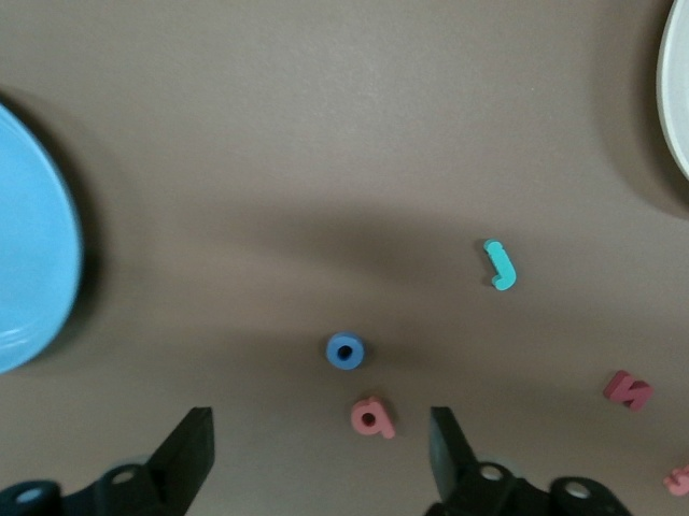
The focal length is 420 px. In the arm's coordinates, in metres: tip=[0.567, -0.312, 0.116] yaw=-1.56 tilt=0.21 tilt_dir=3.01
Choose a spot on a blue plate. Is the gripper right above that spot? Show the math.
Blue plate: pixel (41, 246)
Going straight down, the gripper lands at: (337, 304)
Offset right in the image ≈ -0.188 m
Offset up in the image ≈ 0.044 m
Image right, in the arm's axes = (cos(yaw), sin(yaw)) = (cos(-1.56), sin(-1.56)) = (0.011, -1.000)
Image up, in the arm's axes = (-sin(yaw), cos(yaw)) = (1.000, 0.011)
Move = offset right × image right + offset up × image up = -0.188 × (0.011, -1.000) + 0.044 × (1.000, 0.011) = (0.042, 0.188) m
Goal = tip + move = (0.567, -0.312) + (0.042, 0.188) = (0.609, -0.124) m
Distance to move = √(0.042² + 0.188²) = 0.193 m
Lined up (within 0.02 m)? 0.193 ≥ 0.02, so no
